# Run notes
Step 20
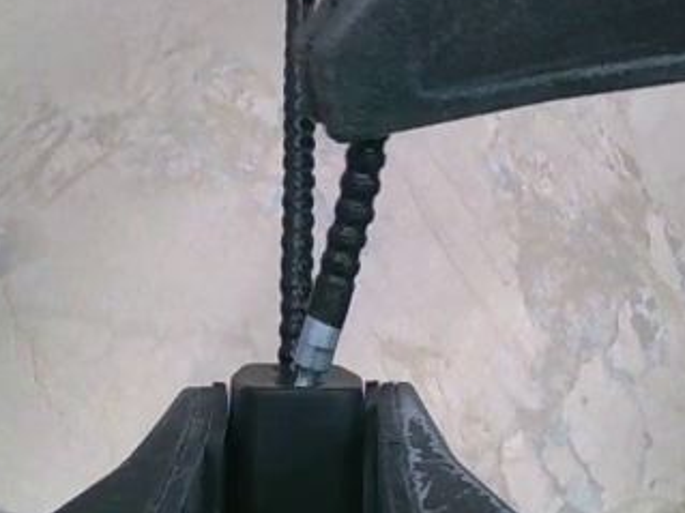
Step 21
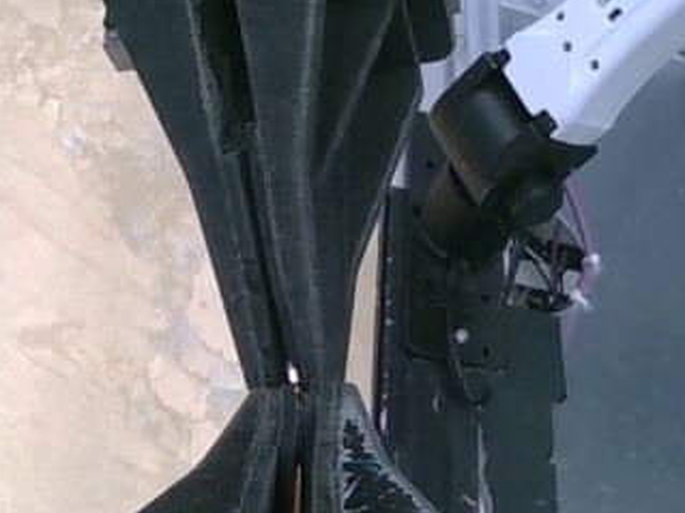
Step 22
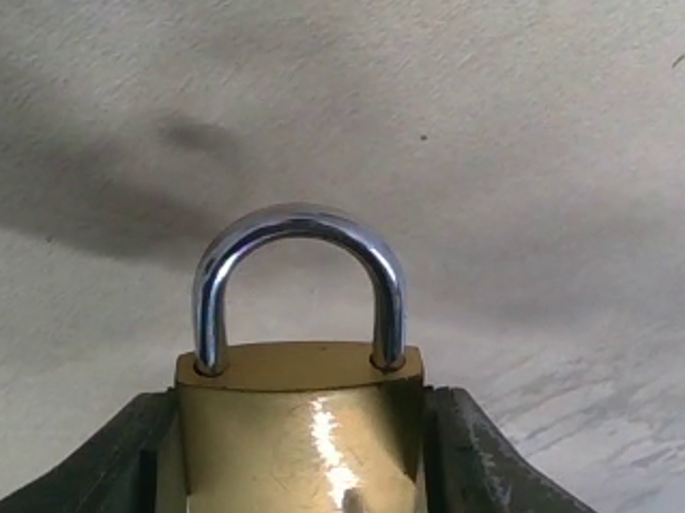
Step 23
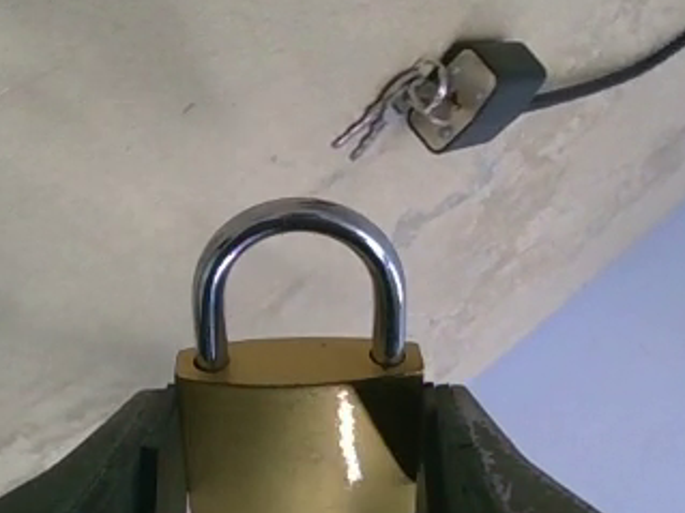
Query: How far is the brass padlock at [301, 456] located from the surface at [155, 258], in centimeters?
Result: roughly 13cm
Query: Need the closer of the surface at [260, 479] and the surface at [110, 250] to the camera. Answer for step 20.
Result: the surface at [260, 479]
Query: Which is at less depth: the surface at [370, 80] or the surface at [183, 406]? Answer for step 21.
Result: the surface at [370, 80]
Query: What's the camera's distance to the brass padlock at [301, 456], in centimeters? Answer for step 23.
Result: roughly 14cm
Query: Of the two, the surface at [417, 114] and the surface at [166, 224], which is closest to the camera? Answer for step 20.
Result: the surface at [417, 114]
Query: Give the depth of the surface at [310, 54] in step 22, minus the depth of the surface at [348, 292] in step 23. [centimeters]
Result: -24cm
